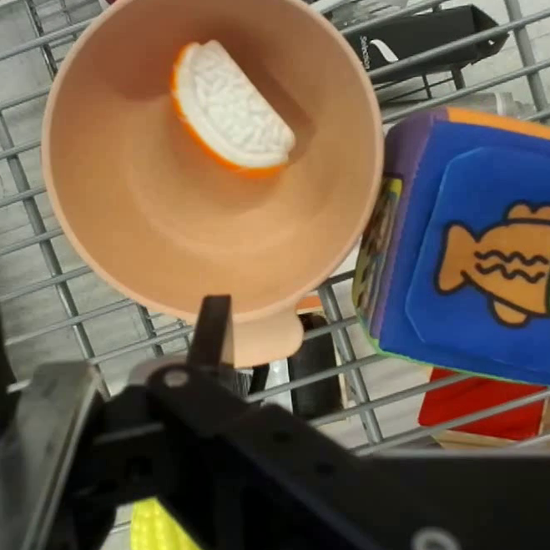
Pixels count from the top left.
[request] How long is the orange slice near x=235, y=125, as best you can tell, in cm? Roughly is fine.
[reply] About 6 centimetres.
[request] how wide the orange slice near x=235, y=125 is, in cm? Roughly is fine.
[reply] About 3 centimetres.
